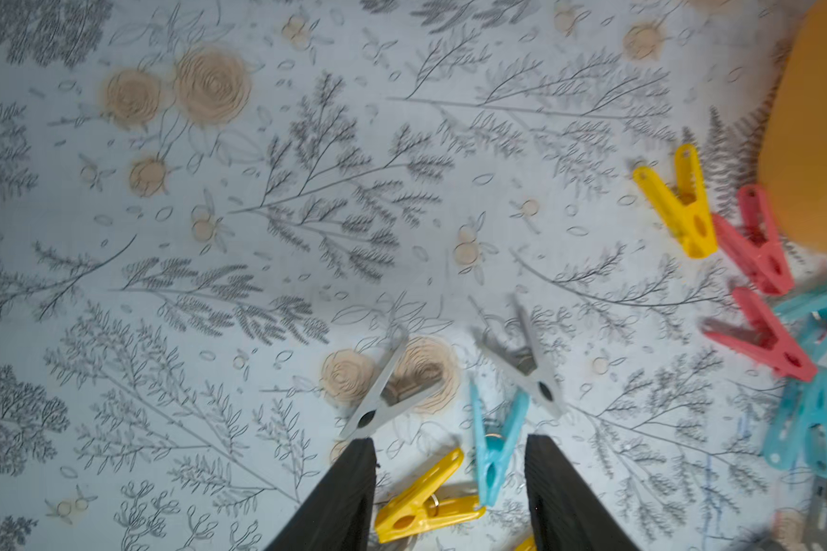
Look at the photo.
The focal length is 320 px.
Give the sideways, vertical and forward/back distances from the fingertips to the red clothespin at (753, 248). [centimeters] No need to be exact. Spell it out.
sixteen centimetres to the right / two centimetres up / nine centimetres forward

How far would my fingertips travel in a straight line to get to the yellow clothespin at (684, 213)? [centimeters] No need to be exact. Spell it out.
sixteen centimetres

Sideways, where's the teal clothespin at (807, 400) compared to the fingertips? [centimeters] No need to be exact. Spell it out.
nineteen centimetres to the right

